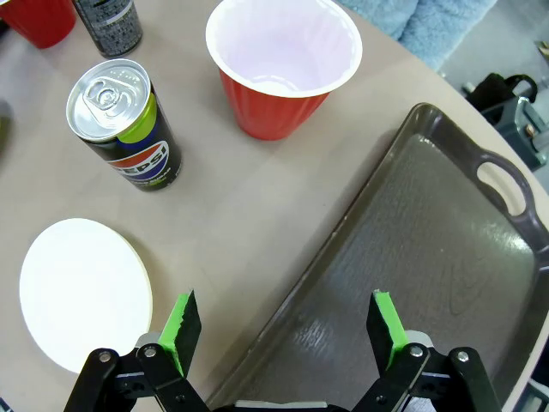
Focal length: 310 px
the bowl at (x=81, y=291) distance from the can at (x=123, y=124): 0.123 meters
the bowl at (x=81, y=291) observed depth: 0.182 meters
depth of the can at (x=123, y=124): 0.141 meters
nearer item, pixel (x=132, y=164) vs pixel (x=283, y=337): pixel (x=132, y=164)
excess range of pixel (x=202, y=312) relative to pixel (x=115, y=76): 0.094 meters
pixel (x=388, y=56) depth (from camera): 0.303 meters
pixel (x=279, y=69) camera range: 0.254 meters
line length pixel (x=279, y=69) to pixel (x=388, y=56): 0.140 meters
